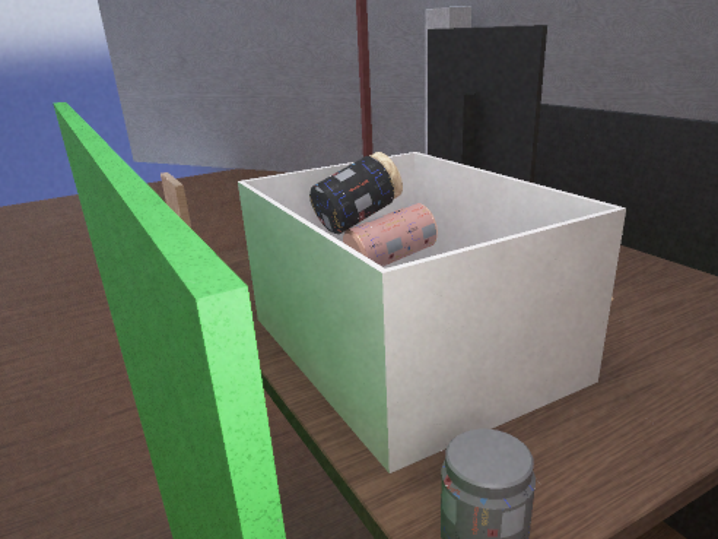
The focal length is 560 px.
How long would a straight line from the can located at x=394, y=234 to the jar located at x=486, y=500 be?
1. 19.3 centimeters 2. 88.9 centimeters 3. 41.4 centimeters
3
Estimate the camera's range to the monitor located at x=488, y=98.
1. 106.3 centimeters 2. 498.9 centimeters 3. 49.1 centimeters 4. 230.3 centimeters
1
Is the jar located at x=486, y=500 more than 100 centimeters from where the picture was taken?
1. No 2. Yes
1
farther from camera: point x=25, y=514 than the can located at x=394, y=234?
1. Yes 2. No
1
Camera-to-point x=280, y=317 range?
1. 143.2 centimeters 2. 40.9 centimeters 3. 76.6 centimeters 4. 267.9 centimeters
3
